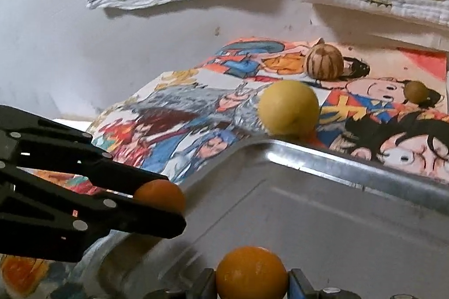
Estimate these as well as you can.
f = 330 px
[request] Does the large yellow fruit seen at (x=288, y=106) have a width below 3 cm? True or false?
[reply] false
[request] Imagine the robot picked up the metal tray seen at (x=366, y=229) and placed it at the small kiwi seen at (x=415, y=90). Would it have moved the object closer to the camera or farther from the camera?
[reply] farther
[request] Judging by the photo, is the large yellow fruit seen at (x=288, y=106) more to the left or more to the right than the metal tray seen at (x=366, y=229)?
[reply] left
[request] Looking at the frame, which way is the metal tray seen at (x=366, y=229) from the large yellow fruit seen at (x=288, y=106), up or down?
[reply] down
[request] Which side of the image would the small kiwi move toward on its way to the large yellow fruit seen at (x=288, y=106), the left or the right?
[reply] left
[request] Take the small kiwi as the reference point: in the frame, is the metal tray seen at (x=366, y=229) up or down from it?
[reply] down
